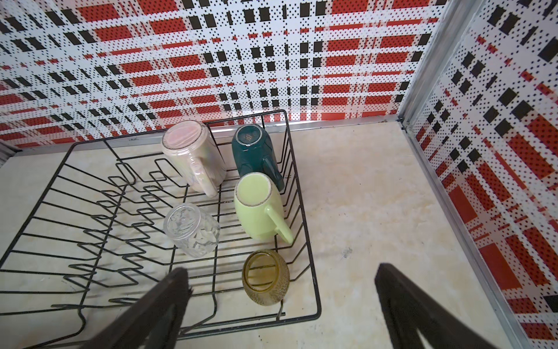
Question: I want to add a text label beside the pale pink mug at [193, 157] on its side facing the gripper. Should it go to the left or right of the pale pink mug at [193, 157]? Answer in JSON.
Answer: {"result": "right"}

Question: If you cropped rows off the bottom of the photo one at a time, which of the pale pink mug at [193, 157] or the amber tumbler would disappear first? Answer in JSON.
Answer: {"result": "the amber tumbler"}

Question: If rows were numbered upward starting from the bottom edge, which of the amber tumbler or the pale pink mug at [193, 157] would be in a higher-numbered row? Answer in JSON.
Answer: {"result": "the pale pink mug"}

